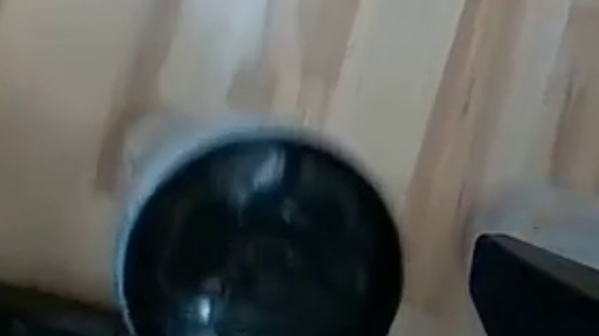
So how far is point (30, 5) from point (196, 68)? Report lengths in cm.
7.1 cm

What depth does the camera see point (520, 309) at? Report lengths in cm.
10.3 cm

How far are point (270, 120) and point (534, 259) from each other? Report lengths in cm.
19.3 cm

Tell me if point (30, 5) is beyond 40 cm from the camera.
No

From where this photo was taken, how far away is point (270, 120)? Report lengths in cm.
28.7 cm

Compute the norm of the vector from point (572, 213) to point (459, 110). Report lengths in cm.
7.2 cm

depth of point (572, 213)
Report lengths in cm.
33.0 cm

